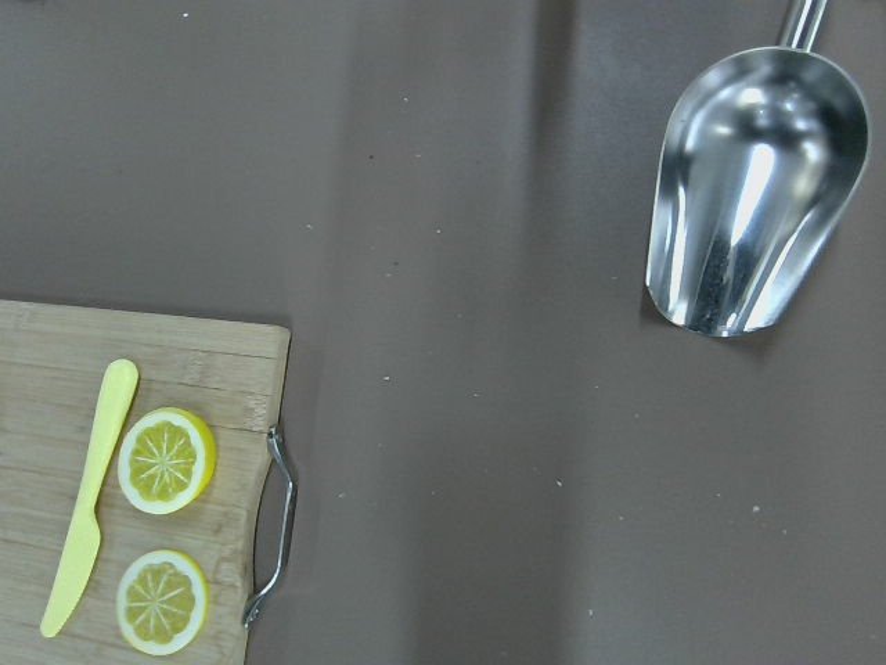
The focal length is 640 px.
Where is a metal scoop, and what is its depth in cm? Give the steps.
Pixel: (764, 151)
Opposite edges: (677, 323), (812, 53)
Apparent size = √((812 − 677)² + (323 − 53)²) = 302 px
True size ≈ 14.8 cm
Depth = focal length × true size / apparent size = 640 × 14.8 / 302 = 31.4 cm
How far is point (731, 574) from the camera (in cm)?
33.6
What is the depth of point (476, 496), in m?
0.367
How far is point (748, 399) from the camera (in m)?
0.347
